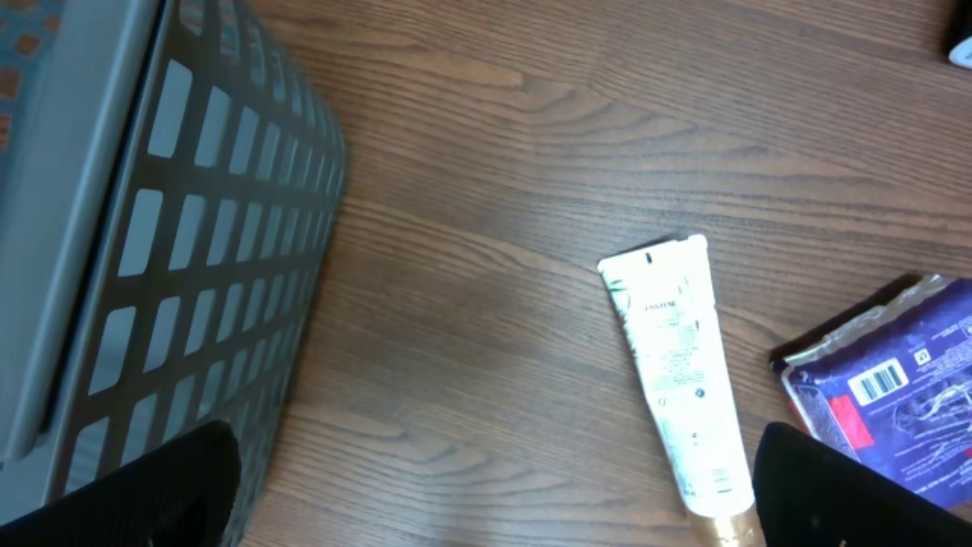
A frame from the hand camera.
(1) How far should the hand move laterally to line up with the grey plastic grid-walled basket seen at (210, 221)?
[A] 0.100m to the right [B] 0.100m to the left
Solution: B
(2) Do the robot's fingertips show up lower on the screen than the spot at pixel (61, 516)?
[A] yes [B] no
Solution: B
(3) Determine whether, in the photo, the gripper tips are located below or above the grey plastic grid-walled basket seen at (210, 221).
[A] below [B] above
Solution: A
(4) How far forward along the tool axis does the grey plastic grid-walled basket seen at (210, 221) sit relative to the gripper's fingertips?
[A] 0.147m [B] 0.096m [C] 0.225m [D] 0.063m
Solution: B
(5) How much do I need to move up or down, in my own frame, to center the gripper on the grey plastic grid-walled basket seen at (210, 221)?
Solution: 0.012m up
